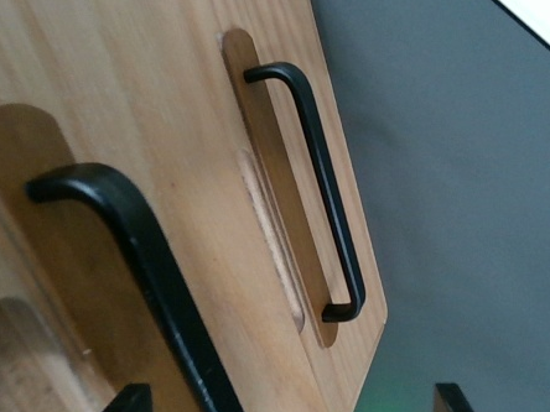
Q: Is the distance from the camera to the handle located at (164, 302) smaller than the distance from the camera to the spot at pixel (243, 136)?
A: yes
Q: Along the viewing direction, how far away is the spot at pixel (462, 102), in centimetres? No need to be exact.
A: About 34cm from the camera.
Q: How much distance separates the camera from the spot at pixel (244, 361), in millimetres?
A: 230mm.
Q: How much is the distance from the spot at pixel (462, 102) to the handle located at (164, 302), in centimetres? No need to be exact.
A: About 29cm.
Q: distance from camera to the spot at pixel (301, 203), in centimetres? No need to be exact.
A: 30cm.
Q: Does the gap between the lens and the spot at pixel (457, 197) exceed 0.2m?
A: yes
